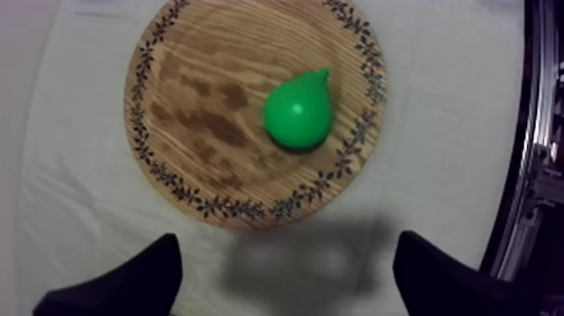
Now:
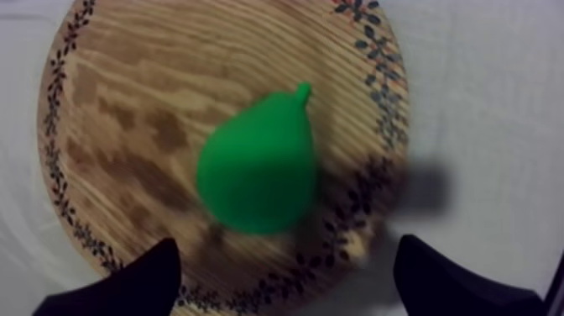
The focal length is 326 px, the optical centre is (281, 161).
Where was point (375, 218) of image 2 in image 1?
[367, 147]
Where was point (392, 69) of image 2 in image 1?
[376, 60]
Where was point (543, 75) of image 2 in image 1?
[476, 64]
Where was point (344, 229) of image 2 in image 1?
[348, 154]
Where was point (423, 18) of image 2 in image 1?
[395, 31]
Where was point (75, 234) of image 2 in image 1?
[151, 171]
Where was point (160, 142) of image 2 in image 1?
[229, 103]
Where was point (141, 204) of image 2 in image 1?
[210, 146]
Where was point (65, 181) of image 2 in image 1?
[147, 133]
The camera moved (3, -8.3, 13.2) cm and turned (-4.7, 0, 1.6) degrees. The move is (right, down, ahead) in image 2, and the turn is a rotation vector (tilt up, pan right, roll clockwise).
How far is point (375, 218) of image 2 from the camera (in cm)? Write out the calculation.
In image 1: (367, 147)
Lens distortion: small
With the camera's turn undone = (367, 147) rotated by (4.7, 0, -1.6) degrees = (367, 118)
Parallax in y = 118 − 218 = -100 px
Pixels from centre = 118 − 161 = -43 px
Depth = (focal length × move down − pixels from centre × move ahead) / parallax = (326 × (-8.3) − (-43) × 13.2) / (-100) = (-2705.8 − (-567.6)) / (-100) = -2138.2 / (-100) = 21.4 cm
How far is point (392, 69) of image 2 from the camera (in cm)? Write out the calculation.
In image 1: (376, 60)
Lens distortion: too large to triangulate
Depth ≈ 19.5 cm
